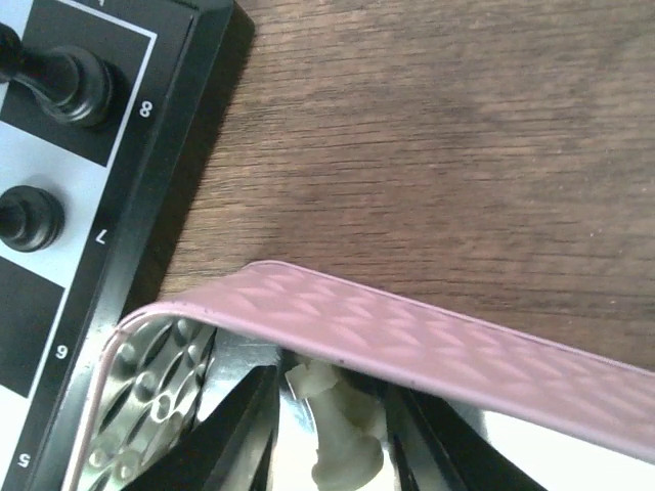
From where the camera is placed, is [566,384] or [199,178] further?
[199,178]

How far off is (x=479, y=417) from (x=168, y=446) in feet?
0.250

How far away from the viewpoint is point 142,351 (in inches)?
2.69

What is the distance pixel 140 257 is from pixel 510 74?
0.320 feet

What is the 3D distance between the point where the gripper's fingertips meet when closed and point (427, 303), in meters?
0.031

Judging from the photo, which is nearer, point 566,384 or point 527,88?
point 566,384

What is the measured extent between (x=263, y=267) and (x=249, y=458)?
41 millimetres

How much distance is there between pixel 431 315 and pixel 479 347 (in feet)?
0.064

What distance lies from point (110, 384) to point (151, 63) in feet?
0.229

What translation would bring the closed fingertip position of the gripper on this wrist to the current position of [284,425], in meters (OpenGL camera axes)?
(-0.012, -0.012, -0.009)

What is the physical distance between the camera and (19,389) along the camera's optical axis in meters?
0.102

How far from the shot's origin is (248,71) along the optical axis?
10.3 centimetres

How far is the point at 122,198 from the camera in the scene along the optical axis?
0.308 feet

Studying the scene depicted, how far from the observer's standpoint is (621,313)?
0.092 metres

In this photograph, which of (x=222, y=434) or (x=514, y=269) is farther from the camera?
(x=514, y=269)

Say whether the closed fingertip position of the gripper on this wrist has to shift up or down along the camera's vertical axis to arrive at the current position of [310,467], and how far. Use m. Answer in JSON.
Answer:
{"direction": "down", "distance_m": 0.025}

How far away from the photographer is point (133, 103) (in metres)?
0.092

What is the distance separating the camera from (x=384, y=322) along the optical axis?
69 mm

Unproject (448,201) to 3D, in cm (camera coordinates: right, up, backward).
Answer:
(3.0, 1.1, -9.7)

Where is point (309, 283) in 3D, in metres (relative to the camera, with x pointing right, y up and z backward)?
(-0.003, -0.008, -0.086)

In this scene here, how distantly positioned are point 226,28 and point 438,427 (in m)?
0.092

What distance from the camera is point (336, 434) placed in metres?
0.093

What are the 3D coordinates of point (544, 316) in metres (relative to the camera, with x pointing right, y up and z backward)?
(0.053, -0.017, -0.095)

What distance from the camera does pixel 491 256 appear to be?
0.096 m

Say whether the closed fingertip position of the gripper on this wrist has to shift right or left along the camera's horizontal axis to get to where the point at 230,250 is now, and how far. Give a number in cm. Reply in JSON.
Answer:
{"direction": "left", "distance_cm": 2.7}
